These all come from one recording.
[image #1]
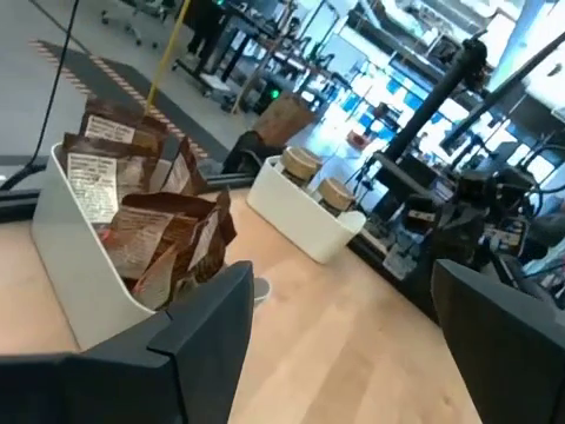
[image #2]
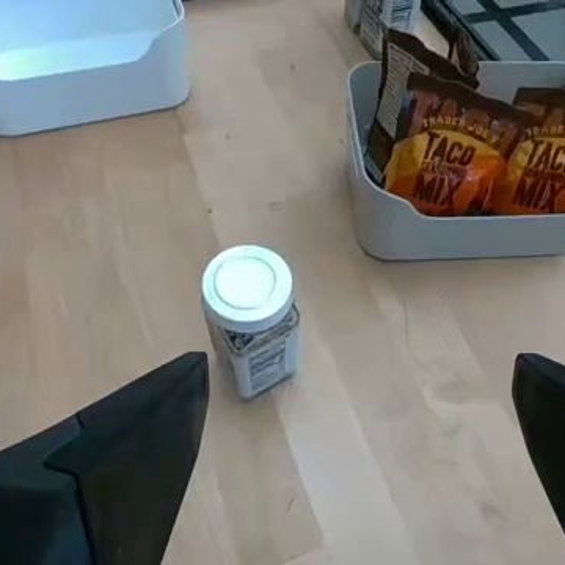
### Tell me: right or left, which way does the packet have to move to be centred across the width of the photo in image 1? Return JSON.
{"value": "right"}

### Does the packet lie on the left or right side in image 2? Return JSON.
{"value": "right"}

